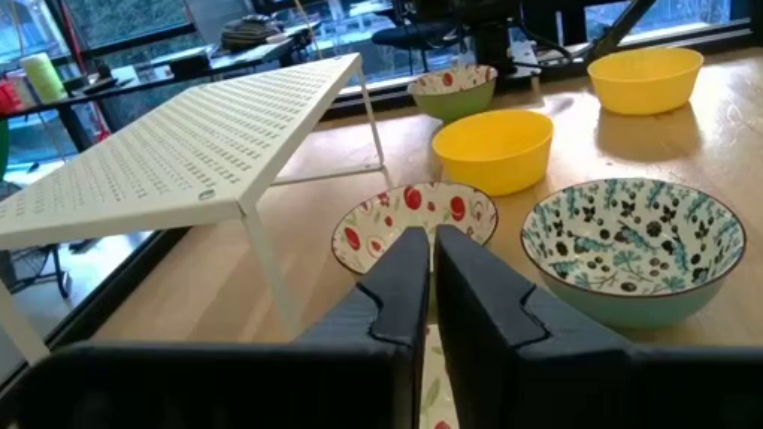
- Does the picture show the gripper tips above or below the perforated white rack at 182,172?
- Below
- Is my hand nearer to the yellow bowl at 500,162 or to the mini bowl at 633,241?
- The mini bowl
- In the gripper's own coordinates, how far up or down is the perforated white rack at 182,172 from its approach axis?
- Down: 5.5 centimetres
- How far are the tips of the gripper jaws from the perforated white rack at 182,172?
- Roughly 24.7 centimetres
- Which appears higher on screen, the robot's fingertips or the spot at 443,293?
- The robot's fingertips
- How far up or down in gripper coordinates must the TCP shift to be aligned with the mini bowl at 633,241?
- Down: 10.6 centimetres
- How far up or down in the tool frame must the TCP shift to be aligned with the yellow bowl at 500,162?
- Down: 9.1 centimetres
